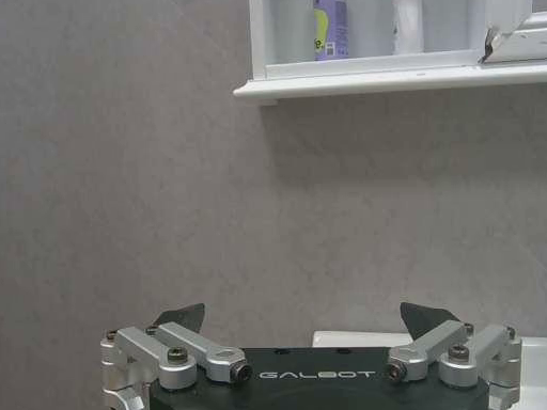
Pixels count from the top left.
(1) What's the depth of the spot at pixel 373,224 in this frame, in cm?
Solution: 64.8 cm
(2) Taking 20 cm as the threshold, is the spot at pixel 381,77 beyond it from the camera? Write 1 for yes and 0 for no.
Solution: 1
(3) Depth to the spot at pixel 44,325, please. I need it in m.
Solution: 0.813 m
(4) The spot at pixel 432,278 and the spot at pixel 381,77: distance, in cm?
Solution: 32.2 cm
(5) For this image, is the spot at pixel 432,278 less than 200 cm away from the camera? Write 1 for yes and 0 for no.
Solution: 1
